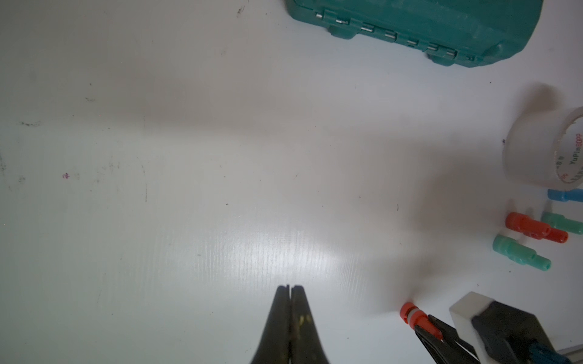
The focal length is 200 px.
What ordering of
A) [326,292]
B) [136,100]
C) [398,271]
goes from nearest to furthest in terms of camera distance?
[136,100] < [326,292] < [398,271]

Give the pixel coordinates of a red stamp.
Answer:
[533,228]

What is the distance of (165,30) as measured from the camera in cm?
16.6

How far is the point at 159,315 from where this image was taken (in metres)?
0.201

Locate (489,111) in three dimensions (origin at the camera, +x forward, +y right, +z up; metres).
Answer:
(0.264, 0.259, 0.086)

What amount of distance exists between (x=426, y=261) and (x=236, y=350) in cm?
26.5

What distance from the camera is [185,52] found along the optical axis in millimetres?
171

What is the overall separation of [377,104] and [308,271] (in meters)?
0.192

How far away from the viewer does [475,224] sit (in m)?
0.292

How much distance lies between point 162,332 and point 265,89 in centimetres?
24.8

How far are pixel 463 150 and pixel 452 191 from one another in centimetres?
5.1

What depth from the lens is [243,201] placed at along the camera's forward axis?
0.667ft

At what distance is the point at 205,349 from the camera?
22.0 cm

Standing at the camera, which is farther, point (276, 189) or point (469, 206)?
point (469, 206)

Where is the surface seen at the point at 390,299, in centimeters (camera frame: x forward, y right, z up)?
(27.5, 13.5, -15.0)

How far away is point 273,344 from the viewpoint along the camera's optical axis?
0.062 metres

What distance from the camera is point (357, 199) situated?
23.6 centimetres

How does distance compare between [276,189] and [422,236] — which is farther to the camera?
[422,236]
